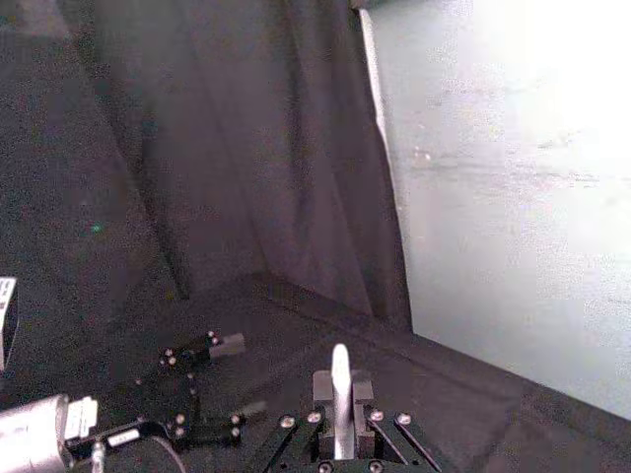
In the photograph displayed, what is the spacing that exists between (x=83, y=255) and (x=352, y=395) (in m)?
0.661

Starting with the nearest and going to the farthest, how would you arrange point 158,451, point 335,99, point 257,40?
point 158,451
point 257,40
point 335,99

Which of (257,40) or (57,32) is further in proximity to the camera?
(257,40)

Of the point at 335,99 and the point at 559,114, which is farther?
the point at 335,99

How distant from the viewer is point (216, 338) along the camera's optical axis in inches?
14.87

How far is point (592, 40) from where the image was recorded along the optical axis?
509 millimetres

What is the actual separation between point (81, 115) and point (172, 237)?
254mm

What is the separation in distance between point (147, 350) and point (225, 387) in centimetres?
20.3

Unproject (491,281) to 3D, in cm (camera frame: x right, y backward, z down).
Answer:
(34.3, -75.1, 8.6)

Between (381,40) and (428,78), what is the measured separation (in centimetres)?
12.9

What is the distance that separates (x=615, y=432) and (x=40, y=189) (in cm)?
78.5

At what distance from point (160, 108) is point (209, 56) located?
0.129m

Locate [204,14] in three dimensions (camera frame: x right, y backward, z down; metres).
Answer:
(-0.192, -0.669, -0.388)

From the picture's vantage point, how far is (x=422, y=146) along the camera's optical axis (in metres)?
0.767

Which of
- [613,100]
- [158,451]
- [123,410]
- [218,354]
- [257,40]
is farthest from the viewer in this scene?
[257,40]

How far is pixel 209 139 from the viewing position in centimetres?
73.2

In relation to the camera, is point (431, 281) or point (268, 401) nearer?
point (268, 401)

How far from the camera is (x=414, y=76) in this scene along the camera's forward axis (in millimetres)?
725

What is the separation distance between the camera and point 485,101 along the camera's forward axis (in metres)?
0.641

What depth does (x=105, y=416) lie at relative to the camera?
30.9cm

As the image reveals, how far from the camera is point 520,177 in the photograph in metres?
0.642

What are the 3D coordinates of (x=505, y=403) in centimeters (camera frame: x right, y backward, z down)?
(19.5, -39.4, 17.0)

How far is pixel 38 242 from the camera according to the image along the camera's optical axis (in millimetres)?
618
